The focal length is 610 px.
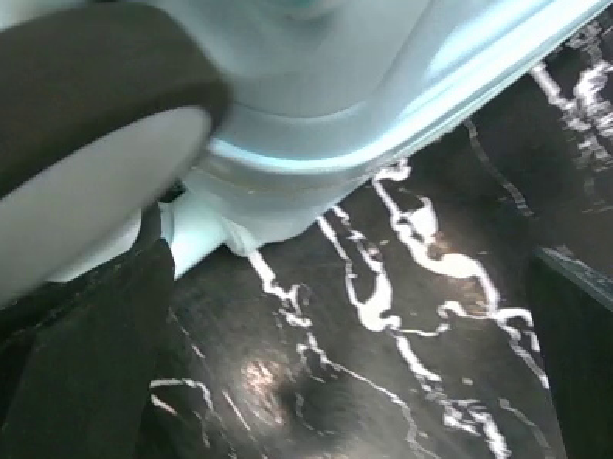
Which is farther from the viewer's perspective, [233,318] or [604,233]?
[604,233]

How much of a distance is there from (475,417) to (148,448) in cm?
14.1

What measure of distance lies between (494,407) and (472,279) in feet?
0.194

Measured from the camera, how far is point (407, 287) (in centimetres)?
28.4

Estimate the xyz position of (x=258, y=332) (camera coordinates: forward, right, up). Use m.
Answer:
(0.269, -0.020, -0.044)

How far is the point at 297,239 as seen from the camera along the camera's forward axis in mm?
281

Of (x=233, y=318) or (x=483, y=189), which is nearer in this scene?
(x=233, y=318)

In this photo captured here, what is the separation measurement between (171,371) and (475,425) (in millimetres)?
136

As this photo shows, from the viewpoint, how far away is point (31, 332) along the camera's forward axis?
0.303 feet

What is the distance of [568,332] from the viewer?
122 millimetres

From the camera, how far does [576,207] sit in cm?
31.0

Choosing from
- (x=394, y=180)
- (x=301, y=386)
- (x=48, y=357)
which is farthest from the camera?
(x=394, y=180)

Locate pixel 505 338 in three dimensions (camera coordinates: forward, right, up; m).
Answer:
(0.286, 0.095, -0.052)

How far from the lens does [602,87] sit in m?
0.331

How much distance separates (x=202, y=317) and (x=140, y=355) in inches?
5.36

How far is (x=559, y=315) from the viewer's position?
0.416 ft

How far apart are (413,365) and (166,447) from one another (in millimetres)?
110

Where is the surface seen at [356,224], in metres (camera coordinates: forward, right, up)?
(0.288, 0.024, 0.003)

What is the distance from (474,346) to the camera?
28.3 cm

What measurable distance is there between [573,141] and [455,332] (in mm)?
129

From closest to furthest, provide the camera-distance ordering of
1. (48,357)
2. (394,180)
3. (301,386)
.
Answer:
(48,357) < (301,386) < (394,180)

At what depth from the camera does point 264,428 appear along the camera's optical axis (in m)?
0.260
